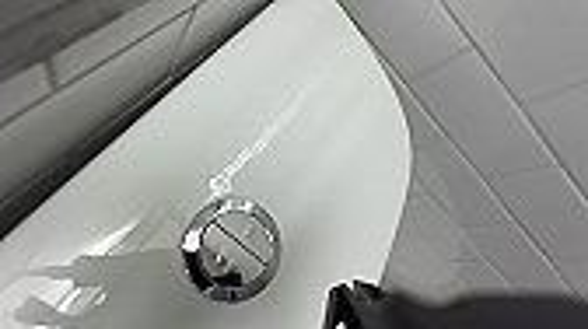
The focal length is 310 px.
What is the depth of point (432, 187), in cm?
44.1
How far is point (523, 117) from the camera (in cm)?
31.4
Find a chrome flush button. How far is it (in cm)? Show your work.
Position in the image: (232, 236)
Endpoints: (183, 248), (278, 248)
Span in the image = 278 - 183 = 95 px
Real span ≈ 5.9 cm
Depth = focal length · real span / span in the image = 310 · 5.9 / 95 = 19.3 cm
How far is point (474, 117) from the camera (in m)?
0.341
